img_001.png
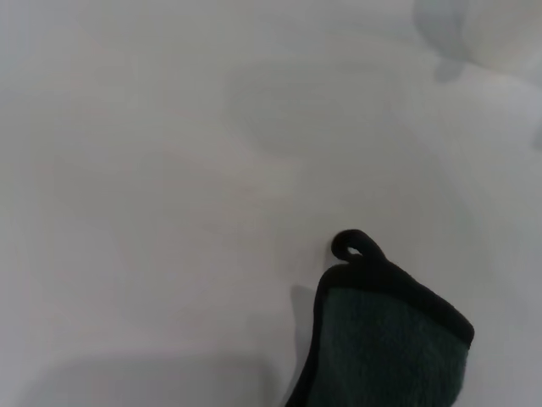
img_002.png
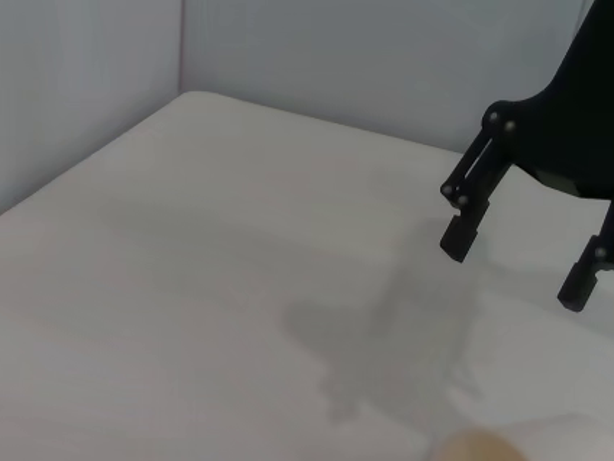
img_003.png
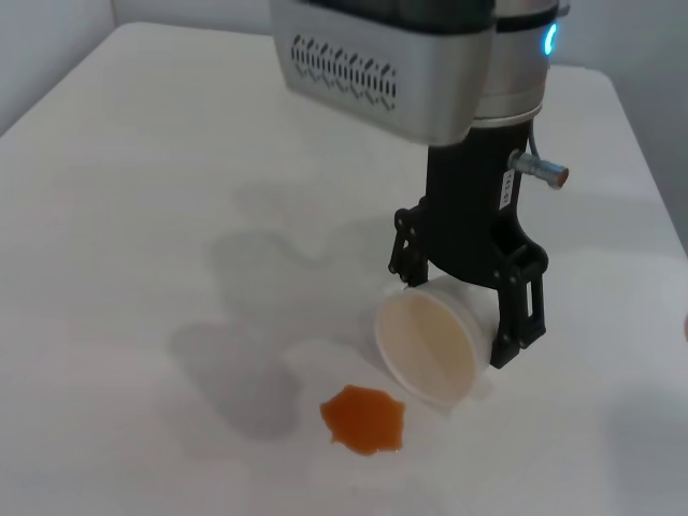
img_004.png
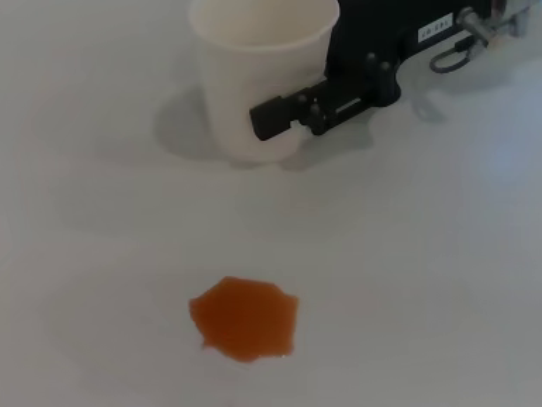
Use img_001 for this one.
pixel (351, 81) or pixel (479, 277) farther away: pixel (351, 81)
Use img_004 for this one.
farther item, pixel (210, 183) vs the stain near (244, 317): pixel (210, 183)
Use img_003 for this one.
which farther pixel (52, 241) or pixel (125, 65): pixel (125, 65)
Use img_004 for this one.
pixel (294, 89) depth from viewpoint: 42.5cm
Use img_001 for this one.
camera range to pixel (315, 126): 29.3cm
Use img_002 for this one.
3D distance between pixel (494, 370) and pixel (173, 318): 21.2cm
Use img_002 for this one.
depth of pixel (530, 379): 57.2cm
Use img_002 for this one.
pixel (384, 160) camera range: 85.3cm
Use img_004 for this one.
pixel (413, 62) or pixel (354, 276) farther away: pixel (413, 62)
